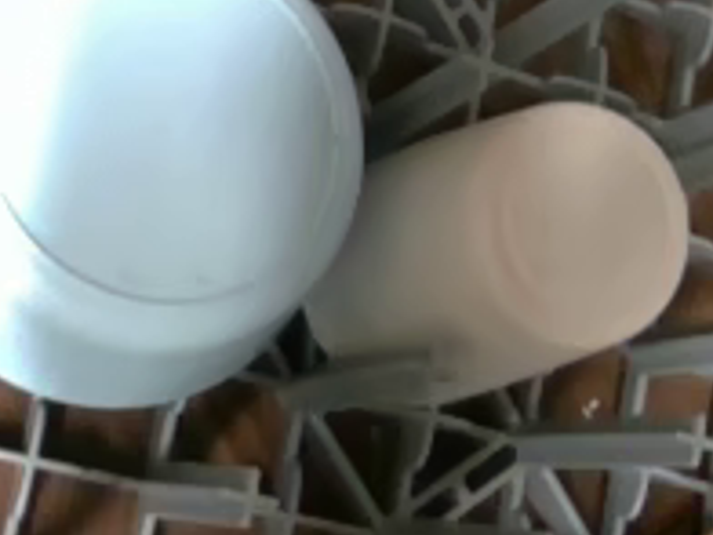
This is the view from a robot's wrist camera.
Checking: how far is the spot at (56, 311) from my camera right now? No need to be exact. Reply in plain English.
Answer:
The distance between the lens and the spot at (56, 311) is 24 cm.
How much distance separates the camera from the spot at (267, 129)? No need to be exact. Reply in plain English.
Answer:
From the viewpoint of this photo, the spot at (267, 129) is 27 cm away.
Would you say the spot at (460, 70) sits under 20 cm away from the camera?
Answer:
no
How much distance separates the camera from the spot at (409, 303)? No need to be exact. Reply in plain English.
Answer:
The spot at (409, 303) has a depth from the camera of 30 cm.
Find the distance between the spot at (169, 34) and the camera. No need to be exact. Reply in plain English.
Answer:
As far as I can tell, the spot at (169, 34) is 26 cm from the camera.
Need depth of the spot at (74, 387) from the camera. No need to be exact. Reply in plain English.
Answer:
The spot at (74, 387) is at a depth of 26 cm.
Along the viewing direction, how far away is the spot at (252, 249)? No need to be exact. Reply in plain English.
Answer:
From the lens, the spot at (252, 249) is about 26 cm away.
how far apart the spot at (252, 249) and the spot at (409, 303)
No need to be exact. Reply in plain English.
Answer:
Between the spot at (252, 249) and the spot at (409, 303), the distance is 5 cm.
